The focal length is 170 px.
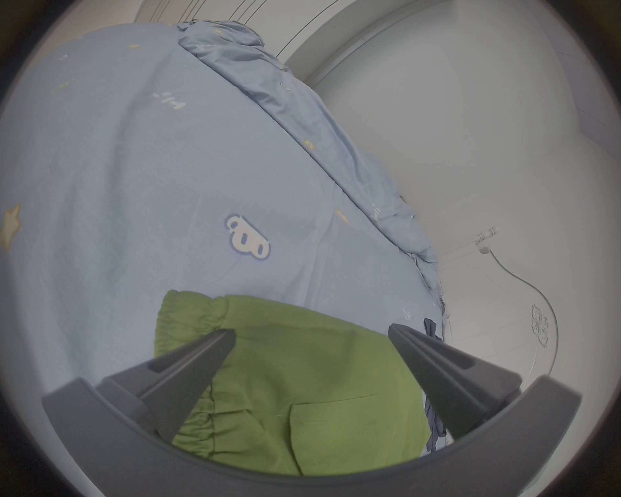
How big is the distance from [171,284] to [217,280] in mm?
35

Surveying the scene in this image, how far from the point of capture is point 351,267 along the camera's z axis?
266 mm

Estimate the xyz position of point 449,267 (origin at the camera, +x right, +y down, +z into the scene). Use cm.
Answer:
(96.5, 13.4, 95.7)

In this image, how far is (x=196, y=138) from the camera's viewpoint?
5.76 inches

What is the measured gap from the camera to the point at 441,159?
3.396 ft

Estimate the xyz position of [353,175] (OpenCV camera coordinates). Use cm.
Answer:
(10.9, -18.7, 40.0)

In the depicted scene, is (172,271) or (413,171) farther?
(413,171)

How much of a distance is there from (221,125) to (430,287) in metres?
0.928

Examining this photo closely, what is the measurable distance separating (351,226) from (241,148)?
0.772 feet

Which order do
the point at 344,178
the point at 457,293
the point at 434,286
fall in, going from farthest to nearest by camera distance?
the point at 457,293 → the point at 434,286 → the point at 344,178

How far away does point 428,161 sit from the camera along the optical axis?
3.558 ft

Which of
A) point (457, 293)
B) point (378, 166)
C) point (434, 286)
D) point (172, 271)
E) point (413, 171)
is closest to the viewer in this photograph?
point (172, 271)

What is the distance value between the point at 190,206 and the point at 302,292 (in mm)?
137

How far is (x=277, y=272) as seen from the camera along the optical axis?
0.163 metres

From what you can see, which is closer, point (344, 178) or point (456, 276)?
point (344, 178)

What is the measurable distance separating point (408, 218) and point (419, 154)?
96.7 centimetres

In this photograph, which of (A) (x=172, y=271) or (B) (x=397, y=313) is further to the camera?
(B) (x=397, y=313)

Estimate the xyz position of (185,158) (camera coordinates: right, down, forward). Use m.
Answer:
(-0.126, -0.090, 0.131)

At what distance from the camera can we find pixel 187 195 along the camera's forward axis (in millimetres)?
123

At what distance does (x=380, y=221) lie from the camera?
43.8 centimetres

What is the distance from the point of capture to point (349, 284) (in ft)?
0.795

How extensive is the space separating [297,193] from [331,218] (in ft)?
0.249

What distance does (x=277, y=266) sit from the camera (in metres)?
0.166
